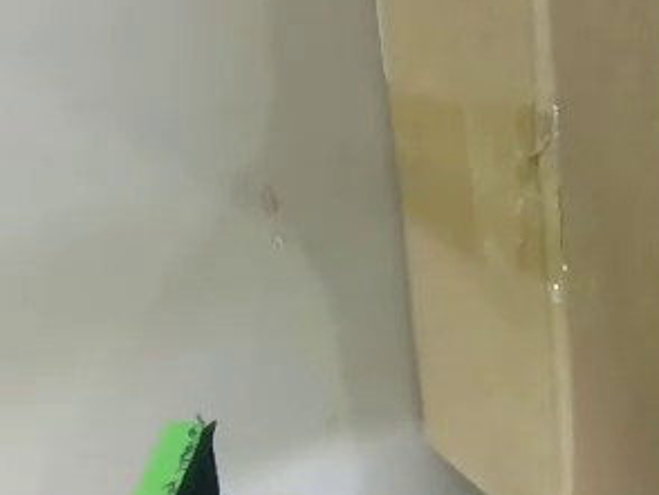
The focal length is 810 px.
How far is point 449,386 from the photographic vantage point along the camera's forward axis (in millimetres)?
292

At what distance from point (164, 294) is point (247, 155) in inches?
2.24

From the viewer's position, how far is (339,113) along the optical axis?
297mm

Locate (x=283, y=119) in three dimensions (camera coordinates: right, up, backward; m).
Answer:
(-0.017, 0.046, -0.289)

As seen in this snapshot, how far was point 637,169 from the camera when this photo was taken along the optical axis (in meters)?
0.11

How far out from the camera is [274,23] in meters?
0.28

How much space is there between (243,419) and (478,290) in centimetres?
10.6

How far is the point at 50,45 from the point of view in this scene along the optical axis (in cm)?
25.2

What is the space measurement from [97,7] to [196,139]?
0.06 m

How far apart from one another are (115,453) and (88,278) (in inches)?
2.52

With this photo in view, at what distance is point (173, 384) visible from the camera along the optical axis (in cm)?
28.5

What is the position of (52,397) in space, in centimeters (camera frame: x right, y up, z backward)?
(-9.7, -5.1, -26.7)

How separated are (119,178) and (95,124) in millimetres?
20

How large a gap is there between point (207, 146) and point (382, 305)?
0.306 feet

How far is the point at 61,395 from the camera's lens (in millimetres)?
268

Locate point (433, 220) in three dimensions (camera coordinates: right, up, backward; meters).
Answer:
(0.036, 0.009, -0.276)

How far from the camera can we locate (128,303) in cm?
27.5

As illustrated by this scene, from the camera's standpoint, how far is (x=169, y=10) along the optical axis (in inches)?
10.49
